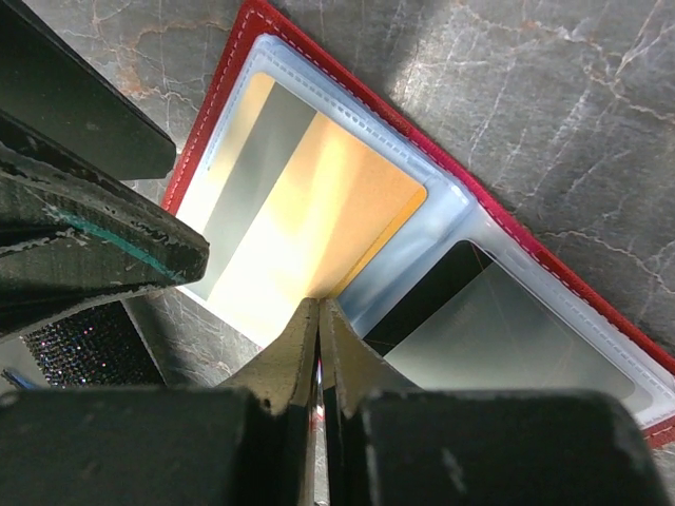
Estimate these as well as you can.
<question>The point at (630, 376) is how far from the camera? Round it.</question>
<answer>about 4 in</answer>
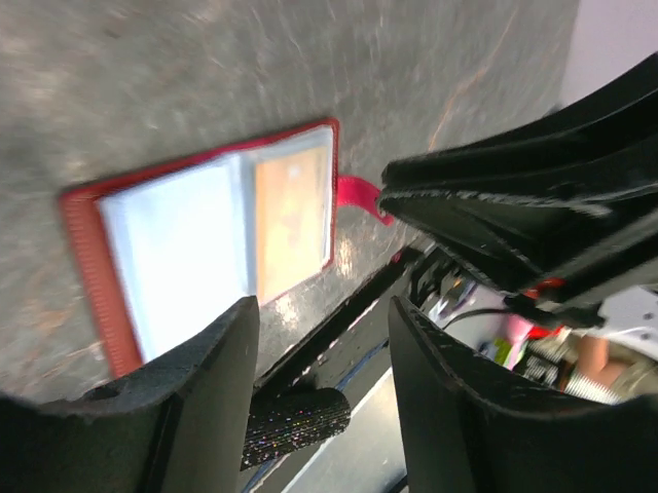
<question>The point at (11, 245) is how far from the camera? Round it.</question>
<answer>about 6 in</answer>
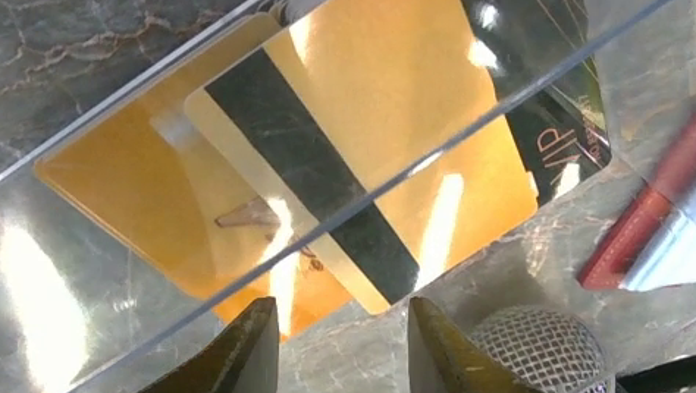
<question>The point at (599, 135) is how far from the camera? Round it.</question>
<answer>about 7 in</answer>
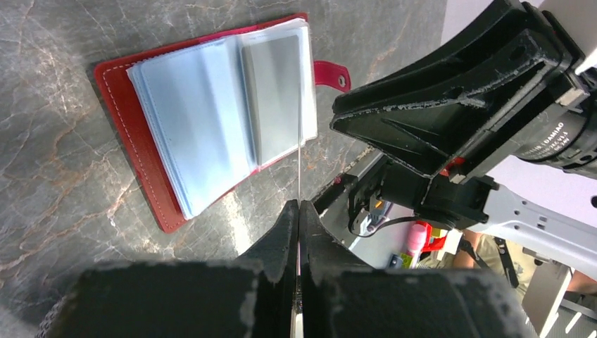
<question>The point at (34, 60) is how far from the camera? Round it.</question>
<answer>about 5 in</answer>
